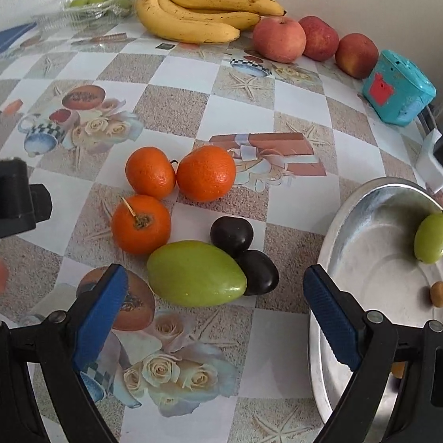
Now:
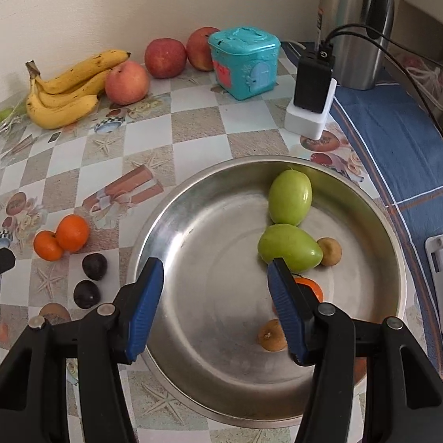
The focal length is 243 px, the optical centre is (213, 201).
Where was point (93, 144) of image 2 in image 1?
[229, 78]
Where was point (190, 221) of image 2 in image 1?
[359, 222]
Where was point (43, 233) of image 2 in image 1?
[157, 154]
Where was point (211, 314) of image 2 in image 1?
hidden
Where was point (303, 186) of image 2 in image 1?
out of view
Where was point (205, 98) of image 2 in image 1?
[354, 101]
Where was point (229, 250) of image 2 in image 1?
[381, 268]
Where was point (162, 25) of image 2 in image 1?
[319, 8]
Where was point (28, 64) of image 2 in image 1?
out of view
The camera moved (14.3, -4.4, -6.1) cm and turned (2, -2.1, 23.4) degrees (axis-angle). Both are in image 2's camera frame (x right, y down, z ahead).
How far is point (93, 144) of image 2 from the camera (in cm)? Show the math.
In image 1: (229, 78)
Lens distortion: too large to triangulate
Estimated depth ≈ 30.7 cm
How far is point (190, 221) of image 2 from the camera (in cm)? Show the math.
In image 1: (359, 222)
Lens distortion: too large to triangulate
Estimated depth ≈ 22.5 cm
